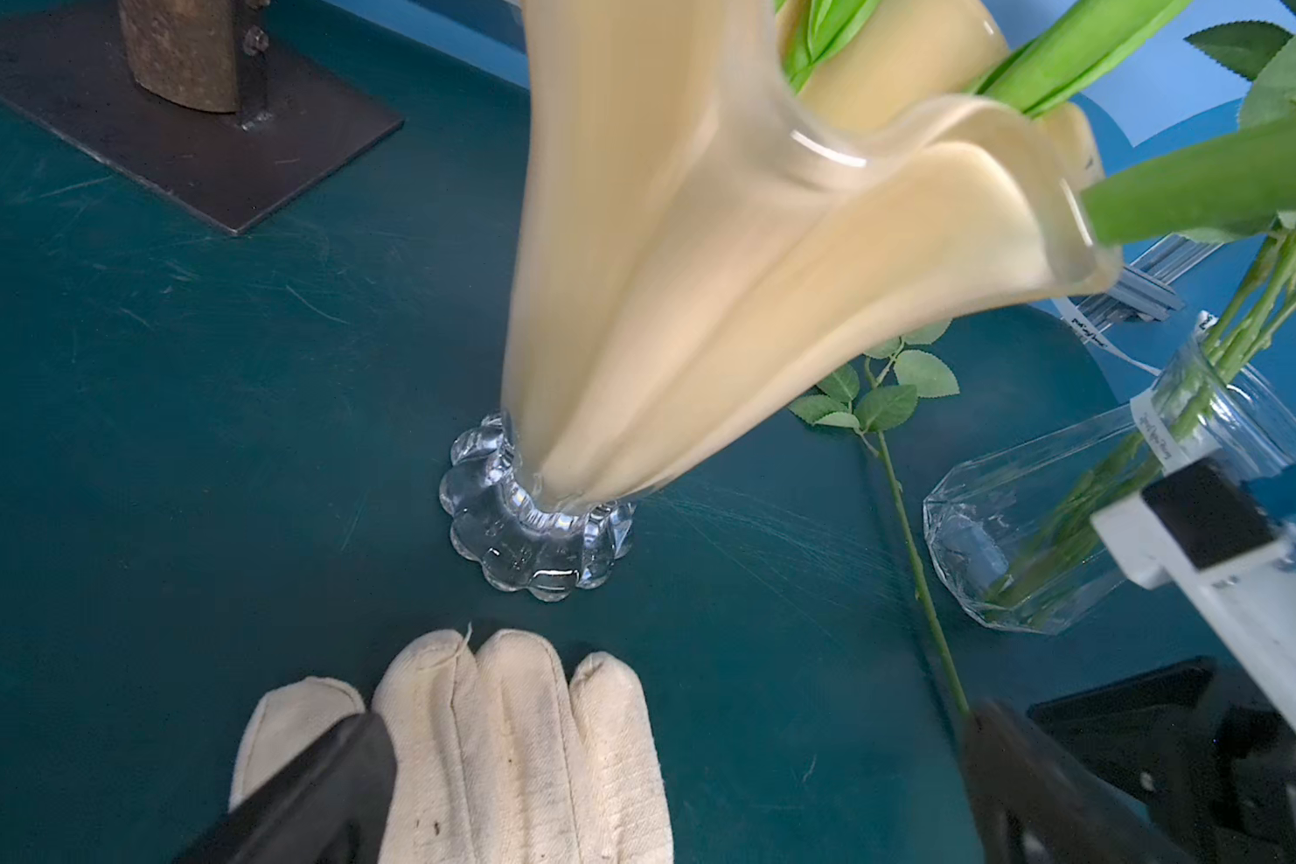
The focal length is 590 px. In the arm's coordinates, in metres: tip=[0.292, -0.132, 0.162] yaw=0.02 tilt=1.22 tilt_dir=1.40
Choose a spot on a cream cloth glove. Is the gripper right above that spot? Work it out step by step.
Cream cloth glove: pixel (530, 774)
Where the gripper would land: (480, 808)
Gap right in the image ≈ 0.015 m
Gap up in the image ≈ 0.010 m
Image right, in the arm's axes = (cos(yaw), sin(yaw)) = (cos(0.02), sin(0.02)) = (1.000, 0.020)
Image up, in the arm's axes = (-sin(yaw), cos(yaw)) = (-0.020, 1.000)
Move = gap right · image right + gap up · image up = 0.015 · (1.000, 0.020) + 0.010 · (-0.020, 1.000) = (0.015, 0.010) m
Target = tip + move = (0.292, -0.132) + (0.015, 0.010) = (0.307, -0.122) m
Length of the move = √(0.015² + 0.010²) = 0.018 m
Lined up (within 0.02 m)? 0.018 < 0.02, so yes
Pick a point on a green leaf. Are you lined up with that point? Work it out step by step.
Green leaf: pixel (886, 407)
Where the gripper would land: (480, 808)
Gap right in the image ≈ 0.225 m
Gap up in the image ≈ 0.222 m
Image right, in the arm's axes = (cos(yaw), sin(yaw)) = (cos(0.02), sin(0.02)) = (1.000, 0.020)
Image up, in the arm's axes = (-sin(yaw), cos(yaw)) = (-0.020, 1.000)
Move = gap right · image right + gap up · image up = 0.225 · (1.000, 0.020) + 0.222 · (-0.020, 1.000) = (0.221, 0.227) m
Target = tip + move = (0.292, -0.132) + (0.221, 0.227) = (0.513, 0.095) m
Length of the move = √(0.221² + 0.227²) = 0.317 m
Lined up (within 0.02 m)? 0.317 ≥ 0.02, so no
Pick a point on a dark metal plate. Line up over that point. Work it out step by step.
Dark metal plate: pixel (46, 64)
Where the gripper would land: (480, 808)
Gap right in the image ≈ -0.248 m
Gap up in the image ≈ 0.251 m
Image right, in the arm's axes = (cos(yaw), sin(yaw)) = (cos(0.02), sin(0.02)) = (1.000, 0.020)
Image up, in the arm's axes = (-sin(yaw), cos(yaw)) = (-0.020, 1.000)
Move = gap right · image right + gap up · image up = -0.248 · (1.000, 0.020) + 0.251 · (-0.020, 1.000) = (-0.253, 0.246) m
Target = tip + move = (0.292, -0.132) + (-0.253, 0.246) = (0.039, 0.114) m
Length of the move = √((-0.253)² + 0.246²) = 0.353 m
Lined up before moving (within 0.02 m)? 0.353 ≥ 0.02, so no
